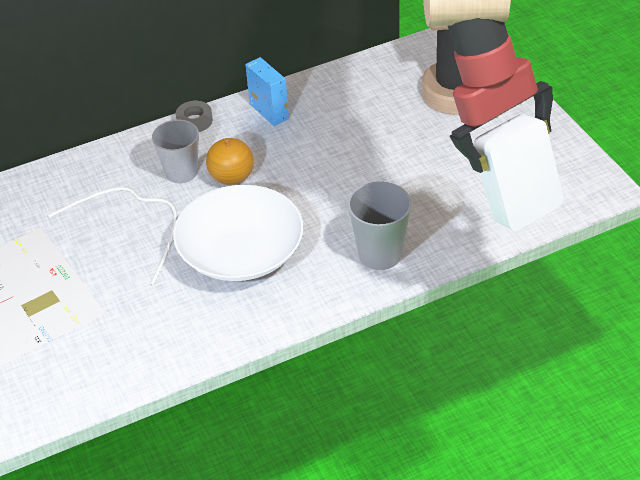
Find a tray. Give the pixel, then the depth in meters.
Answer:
(519, 171), 1.505 meters

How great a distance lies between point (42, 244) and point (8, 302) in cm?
11.7

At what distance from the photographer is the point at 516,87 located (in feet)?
4.803

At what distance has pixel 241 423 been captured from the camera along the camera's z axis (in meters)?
2.462

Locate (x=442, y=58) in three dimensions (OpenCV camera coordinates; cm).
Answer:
(19.3, -28.6, 199.2)

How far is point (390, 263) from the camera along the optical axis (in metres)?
1.798

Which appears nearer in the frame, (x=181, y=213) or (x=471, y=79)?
(x=471, y=79)

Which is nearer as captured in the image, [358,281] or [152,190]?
[358,281]

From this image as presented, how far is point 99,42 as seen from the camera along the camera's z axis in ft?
7.387

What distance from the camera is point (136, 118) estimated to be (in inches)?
94.54

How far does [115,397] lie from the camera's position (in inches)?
65.60

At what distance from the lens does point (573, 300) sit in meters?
2.646

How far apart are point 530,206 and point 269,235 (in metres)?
0.465

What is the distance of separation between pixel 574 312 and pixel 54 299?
123.1 centimetres

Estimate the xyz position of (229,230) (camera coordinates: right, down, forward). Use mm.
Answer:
(-134, -14, 1867)

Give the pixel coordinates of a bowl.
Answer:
[238, 232]

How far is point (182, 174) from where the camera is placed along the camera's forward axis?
1.933m

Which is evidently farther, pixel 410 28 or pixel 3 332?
pixel 410 28

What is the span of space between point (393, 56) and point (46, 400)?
0.861 metres
